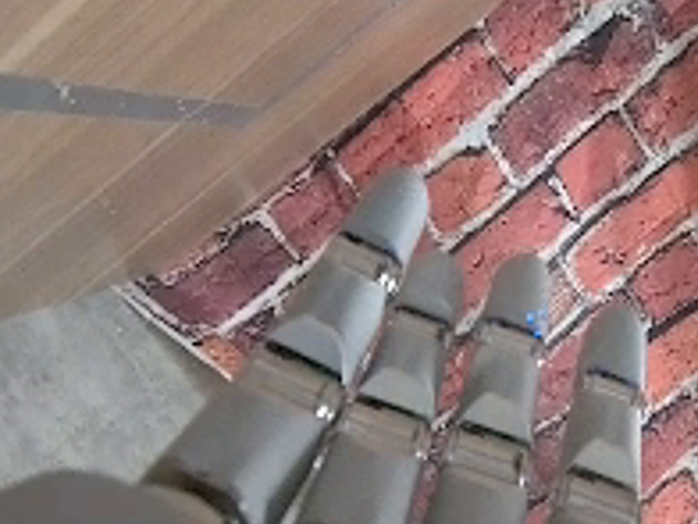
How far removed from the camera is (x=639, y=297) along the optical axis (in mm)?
807

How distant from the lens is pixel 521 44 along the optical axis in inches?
31.00

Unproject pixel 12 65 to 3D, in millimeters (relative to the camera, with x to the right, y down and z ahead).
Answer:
(-107, -57, 314)

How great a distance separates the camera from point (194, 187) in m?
0.632

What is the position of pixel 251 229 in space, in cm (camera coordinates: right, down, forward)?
(-8.8, -2.4, 85.6)

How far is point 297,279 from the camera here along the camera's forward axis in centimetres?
85.6

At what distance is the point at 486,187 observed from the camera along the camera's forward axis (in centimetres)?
79.6

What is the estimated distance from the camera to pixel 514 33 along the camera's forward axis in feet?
2.585

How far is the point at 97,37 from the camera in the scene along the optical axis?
1.100ft

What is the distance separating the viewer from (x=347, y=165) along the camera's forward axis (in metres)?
0.834

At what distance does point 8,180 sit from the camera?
402 millimetres
